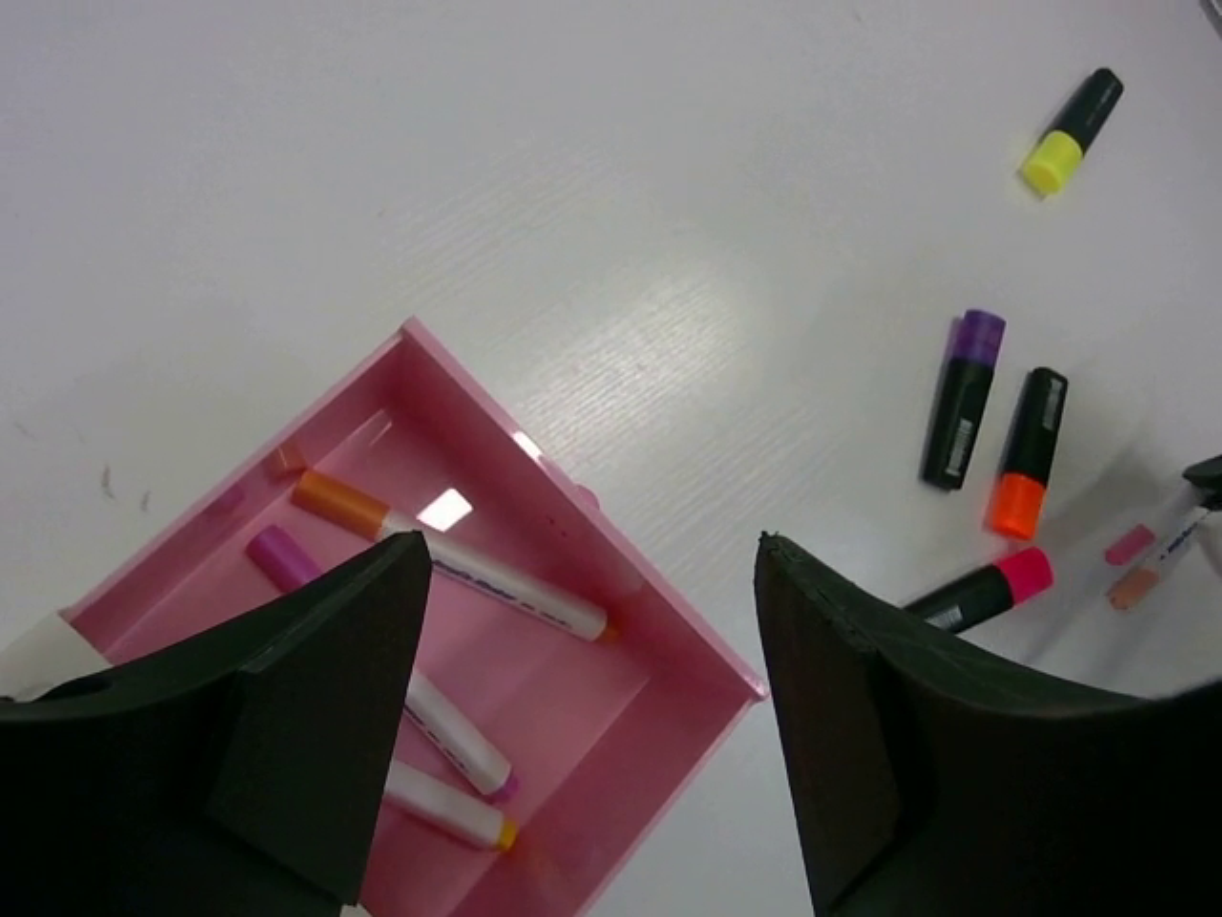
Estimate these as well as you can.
[request] How big is the orange-capped highlighter at 1020,491 along its longest side?
[reply] about 4.1 in
[request] What's the grasp width for the purple cap at 978,335?
[reply] about 1.0 in
[request] How wide must the gripper open to fit around the orange-capped highlighter at 1020,491?
[reply] about 1.0 in
[request] what is distance of the pink drawer to the camera
[reply] about 10.7 in
